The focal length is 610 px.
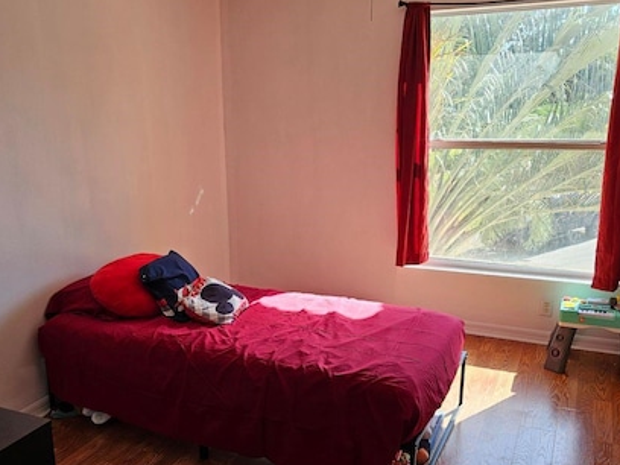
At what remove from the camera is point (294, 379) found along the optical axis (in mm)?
2465

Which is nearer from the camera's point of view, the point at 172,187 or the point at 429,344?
the point at 429,344

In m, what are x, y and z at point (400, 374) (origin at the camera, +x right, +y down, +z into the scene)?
(0.36, 0.56, 2.44)

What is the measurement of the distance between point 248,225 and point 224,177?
1.36ft

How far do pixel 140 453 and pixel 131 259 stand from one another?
1.03m

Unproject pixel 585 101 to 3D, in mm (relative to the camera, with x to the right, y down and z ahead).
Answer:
(1637, -779, 3847)

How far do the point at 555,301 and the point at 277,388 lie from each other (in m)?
2.31

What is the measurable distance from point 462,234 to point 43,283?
2723 mm

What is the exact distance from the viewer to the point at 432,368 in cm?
260

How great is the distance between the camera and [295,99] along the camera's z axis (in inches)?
174

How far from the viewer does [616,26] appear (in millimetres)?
3733

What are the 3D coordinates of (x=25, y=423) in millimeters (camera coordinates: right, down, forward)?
(-752, 503, 1548)

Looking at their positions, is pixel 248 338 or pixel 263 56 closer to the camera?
pixel 248 338

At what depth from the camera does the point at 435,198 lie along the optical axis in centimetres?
431

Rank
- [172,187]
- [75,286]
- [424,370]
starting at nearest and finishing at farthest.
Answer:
[424,370], [75,286], [172,187]

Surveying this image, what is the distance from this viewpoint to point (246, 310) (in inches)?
126

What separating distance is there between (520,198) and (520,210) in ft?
0.26

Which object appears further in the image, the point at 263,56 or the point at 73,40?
the point at 263,56

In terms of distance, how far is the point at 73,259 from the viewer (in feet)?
10.6

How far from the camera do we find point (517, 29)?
3.93 meters

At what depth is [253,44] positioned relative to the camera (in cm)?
444

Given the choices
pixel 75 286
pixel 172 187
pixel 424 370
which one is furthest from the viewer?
pixel 172 187

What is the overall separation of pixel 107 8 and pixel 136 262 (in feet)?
4.63
